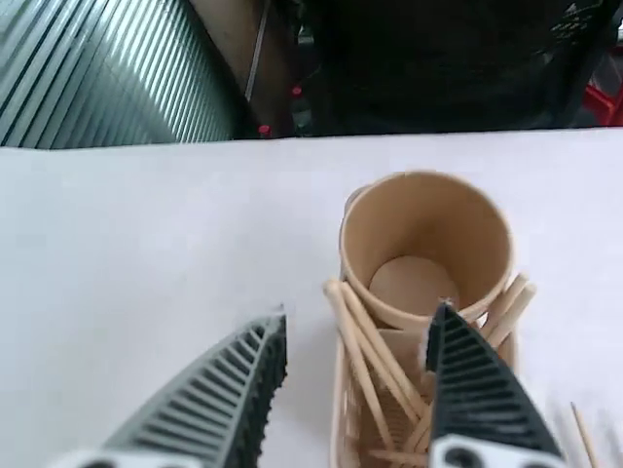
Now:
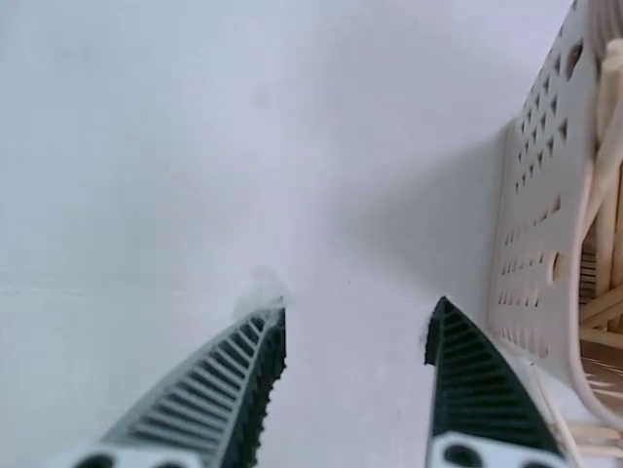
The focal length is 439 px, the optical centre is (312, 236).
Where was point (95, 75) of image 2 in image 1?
[61, 265]
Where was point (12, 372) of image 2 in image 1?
out of view
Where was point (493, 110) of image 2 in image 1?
hidden
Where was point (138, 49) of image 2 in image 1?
[100, 247]
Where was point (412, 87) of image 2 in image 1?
[304, 281]
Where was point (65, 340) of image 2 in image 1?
out of view
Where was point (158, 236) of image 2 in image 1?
[91, 402]
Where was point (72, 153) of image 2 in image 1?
[28, 328]
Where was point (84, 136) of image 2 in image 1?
[42, 314]
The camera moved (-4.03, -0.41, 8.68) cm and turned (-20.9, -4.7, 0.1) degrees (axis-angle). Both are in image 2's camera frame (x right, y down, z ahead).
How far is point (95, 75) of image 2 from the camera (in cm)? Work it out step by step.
Same point in image 1: (61, 265)
Lens distortion: small
With the camera's turn undone = (61, 265) rotated by (20.9, 4.7, -0.1) degrees = (97, 103)
Parallax in y = 103 − 75 = 28 px
Pixels from centre = 103 − 236 = -133 px
Depth = (focal length × move down − pixels from centre × move ahead) ÷ parallax = (439 × (-0.41) − (-133) × 8.68) ÷ 28 = (-179.99 − (-1154.44)) ÷ 28 = 974.45 ÷ 28 = 34.8 cm
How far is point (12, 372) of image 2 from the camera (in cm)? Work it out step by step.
Same point in image 1: out of view, so can't triangulate
Depth ≈ 34.6 cm
